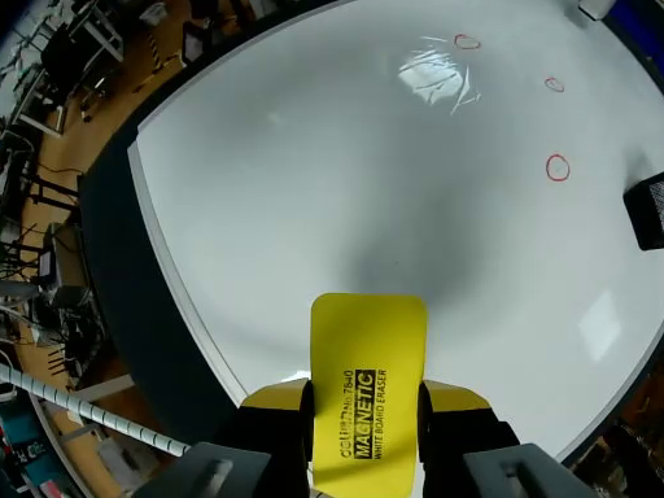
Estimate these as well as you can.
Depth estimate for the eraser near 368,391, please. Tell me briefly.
Roughly 9.5 cm from the viewpoint.

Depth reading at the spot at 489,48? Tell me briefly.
Somewhere near 20.6 cm.

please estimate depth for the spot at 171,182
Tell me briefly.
About 23.3 cm.

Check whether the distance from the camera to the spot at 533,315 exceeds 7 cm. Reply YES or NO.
YES

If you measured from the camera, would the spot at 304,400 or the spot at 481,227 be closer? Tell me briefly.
The spot at 304,400, I think.

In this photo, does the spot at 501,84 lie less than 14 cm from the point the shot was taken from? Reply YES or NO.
NO

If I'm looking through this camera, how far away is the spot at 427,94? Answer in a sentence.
The spot at 427,94 sits about 20.7 cm away.

